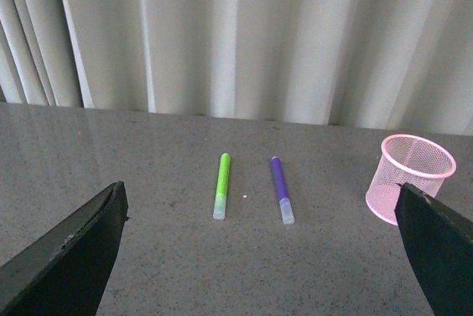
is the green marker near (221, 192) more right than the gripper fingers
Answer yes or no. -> no
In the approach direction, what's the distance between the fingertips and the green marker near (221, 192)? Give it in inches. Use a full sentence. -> In the pointing direction, the distance still to close between the jaws and the green marker near (221, 192) is 11.4 inches.
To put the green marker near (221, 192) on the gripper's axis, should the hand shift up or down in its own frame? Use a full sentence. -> For pointing at the green marker near (221, 192), the required vertical shift in gripper coordinates is down.
